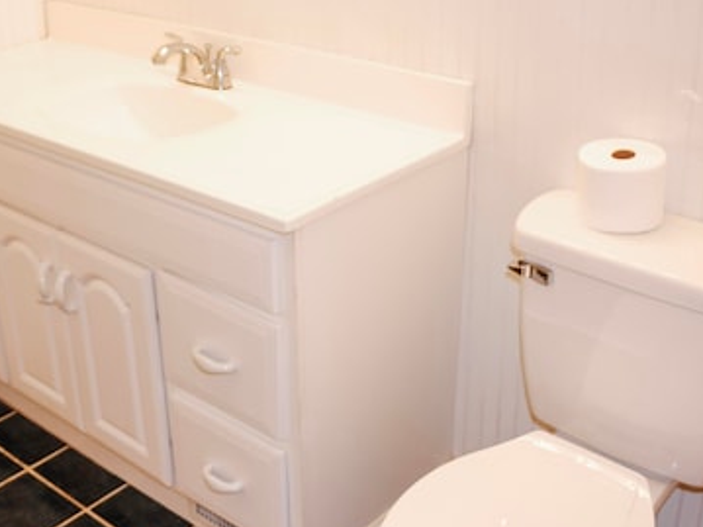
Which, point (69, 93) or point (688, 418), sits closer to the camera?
point (688, 418)

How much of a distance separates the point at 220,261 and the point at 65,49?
0.98 m

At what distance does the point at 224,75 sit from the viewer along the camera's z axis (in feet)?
6.54

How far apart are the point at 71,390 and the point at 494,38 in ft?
3.47

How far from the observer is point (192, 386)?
1767mm

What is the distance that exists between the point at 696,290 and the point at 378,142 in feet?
1.90

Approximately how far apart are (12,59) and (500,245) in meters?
1.17

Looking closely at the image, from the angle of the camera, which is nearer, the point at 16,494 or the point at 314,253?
the point at 314,253

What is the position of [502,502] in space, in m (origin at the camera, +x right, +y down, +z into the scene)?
(0.21, 0.33, 1.46)

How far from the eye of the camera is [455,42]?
68.6 inches

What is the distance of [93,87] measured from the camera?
2077 millimetres

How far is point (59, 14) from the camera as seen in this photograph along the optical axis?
7.70 ft

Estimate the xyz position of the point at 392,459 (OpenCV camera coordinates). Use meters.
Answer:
(0.07, 0.36, 1.90)

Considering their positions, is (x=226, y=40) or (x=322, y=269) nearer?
(x=322, y=269)

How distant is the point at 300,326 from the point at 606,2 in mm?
656

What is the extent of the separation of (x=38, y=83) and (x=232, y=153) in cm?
62

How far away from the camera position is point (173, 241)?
1653mm

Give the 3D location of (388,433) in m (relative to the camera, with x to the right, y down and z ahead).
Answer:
(0.07, 0.30, 1.86)

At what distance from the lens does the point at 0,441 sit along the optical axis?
2.26 metres

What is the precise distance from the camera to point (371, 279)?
1.67 metres

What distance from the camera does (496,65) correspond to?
5.62 ft
